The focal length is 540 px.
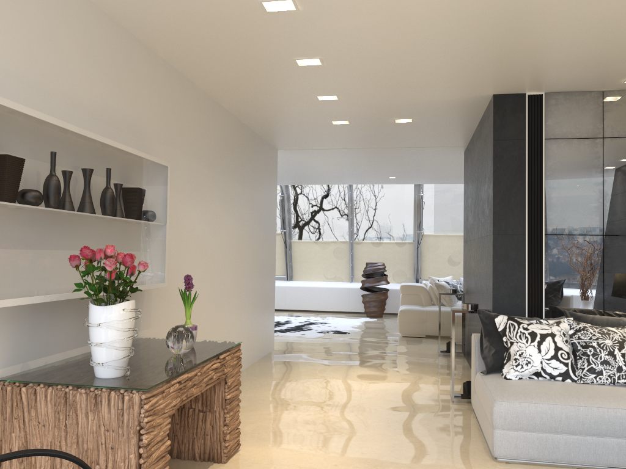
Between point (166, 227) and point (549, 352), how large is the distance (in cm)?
301

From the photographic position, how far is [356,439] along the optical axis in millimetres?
4032

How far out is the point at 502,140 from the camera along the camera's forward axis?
16.5 feet

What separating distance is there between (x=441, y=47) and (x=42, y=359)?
10.9ft

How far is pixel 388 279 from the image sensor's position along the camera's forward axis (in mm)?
13155

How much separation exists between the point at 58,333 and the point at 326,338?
20.7ft

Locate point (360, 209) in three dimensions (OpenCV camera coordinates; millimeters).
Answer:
(1143, -604, 12912)

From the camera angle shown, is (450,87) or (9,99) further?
(450,87)

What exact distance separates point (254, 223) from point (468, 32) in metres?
3.80

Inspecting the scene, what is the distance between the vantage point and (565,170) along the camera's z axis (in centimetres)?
492

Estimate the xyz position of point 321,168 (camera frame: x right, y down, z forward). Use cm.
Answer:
(16, -116, 958)

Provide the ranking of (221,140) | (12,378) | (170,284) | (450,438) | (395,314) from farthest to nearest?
(395,314)
(221,140)
(170,284)
(450,438)
(12,378)

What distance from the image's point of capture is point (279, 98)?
5297 millimetres

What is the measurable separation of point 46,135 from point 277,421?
2884 mm

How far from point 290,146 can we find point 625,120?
4.19 m

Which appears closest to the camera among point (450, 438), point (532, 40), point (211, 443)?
point (211, 443)

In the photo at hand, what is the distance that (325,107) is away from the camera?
5.60 meters

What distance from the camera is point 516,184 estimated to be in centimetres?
499

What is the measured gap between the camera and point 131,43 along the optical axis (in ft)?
12.4

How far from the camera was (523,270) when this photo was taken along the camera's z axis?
16.2 feet

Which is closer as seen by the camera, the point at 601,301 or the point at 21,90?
the point at 21,90

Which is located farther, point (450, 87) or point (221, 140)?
point (221, 140)

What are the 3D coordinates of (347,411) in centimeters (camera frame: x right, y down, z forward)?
(30, 156, 477)
